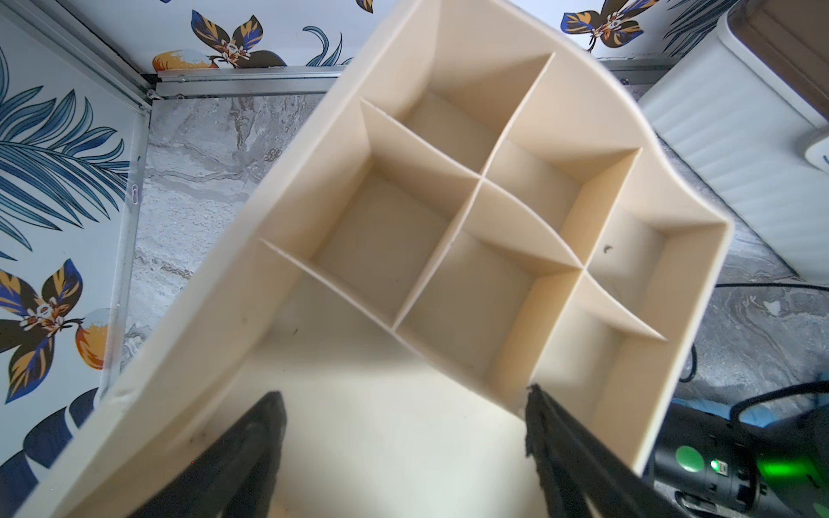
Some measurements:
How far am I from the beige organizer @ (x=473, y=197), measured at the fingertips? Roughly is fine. 7 cm
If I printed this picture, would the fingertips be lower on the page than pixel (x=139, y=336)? yes
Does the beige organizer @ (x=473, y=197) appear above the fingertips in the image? yes
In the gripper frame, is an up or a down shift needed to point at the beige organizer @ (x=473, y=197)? up
